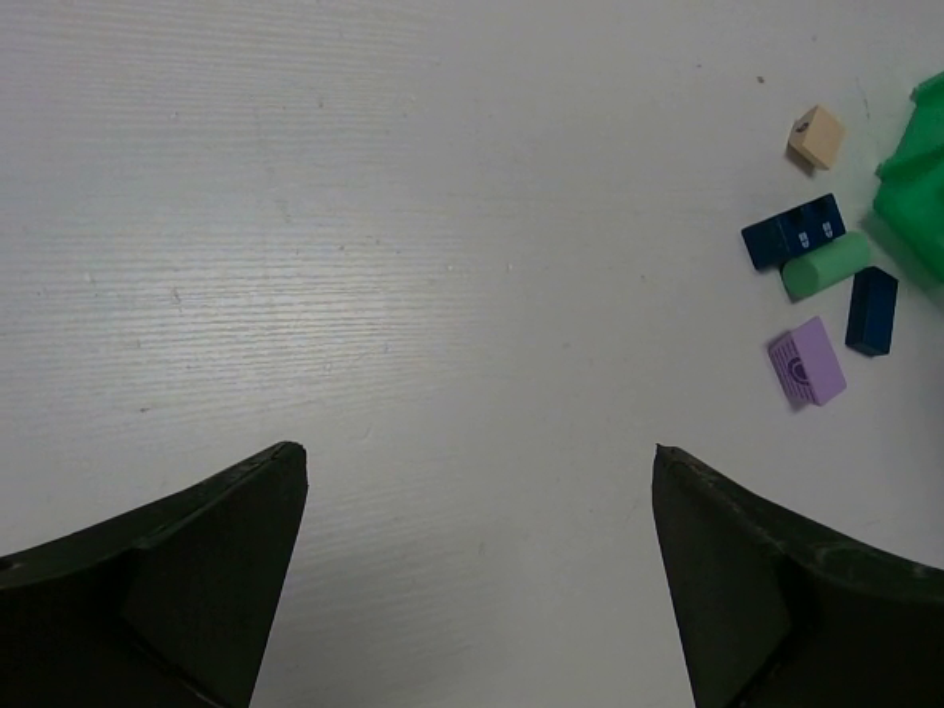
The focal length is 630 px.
Query: Suppose the image is mirrored across its horizontal midline. Is the mint green cylinder located at <814, 271> then right or left of centre?
Result: right
Query: If the robot kept only the left half of the image, would the mint green cylinder located at <814, 271> still be visible?
Result: no
Query: Splitting the photo down the middle, which half would be safe to throw away if the blue block located at <794, 232> is needed, right or left?
Result: left
